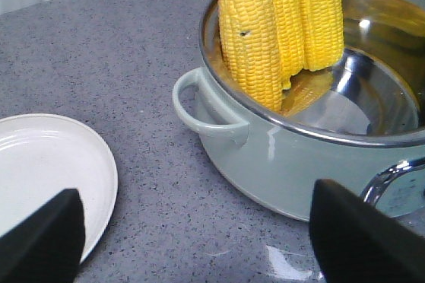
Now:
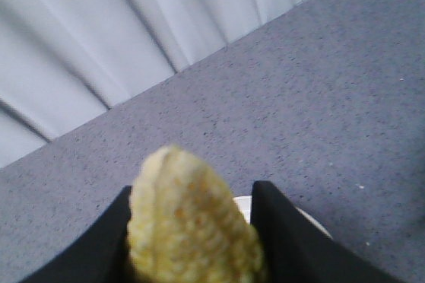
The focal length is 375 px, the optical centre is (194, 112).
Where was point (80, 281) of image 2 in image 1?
on the gripper
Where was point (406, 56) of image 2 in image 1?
[196, 24]
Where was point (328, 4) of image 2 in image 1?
out of view
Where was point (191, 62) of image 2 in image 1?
[2, 11]
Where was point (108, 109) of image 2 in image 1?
out of view
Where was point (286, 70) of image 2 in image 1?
[97, 26]
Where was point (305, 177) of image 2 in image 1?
[98, 105]
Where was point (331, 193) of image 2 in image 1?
[119, 117]
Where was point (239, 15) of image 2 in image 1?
out of view
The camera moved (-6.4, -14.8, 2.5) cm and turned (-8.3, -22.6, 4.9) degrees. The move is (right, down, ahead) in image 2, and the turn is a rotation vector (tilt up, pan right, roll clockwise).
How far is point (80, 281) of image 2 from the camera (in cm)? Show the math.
Same point in image 1: it moves with the camera, so can't triangulate
Depth: about 6.7 cm
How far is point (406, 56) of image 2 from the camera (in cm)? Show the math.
Same point in image 1: (196, 24)
Lens distortion: small
With the camera's turn undone = (196, 24) rotated by (8.3, 22.6, -4.9) degrees = (345, -53)
Disparity in y = -53 - 56 = -109 px
Pixels from centre = -53 - 112 = -165 px
Depth = (focal length * move down - pixels from centre * move ahead) / disparity = (375 * (-14.8) - (-165) * 2.5) / (-109) = (-5550 - (-412.5)) / (-109) = -5137.5 / (-109) = 47.1 cm
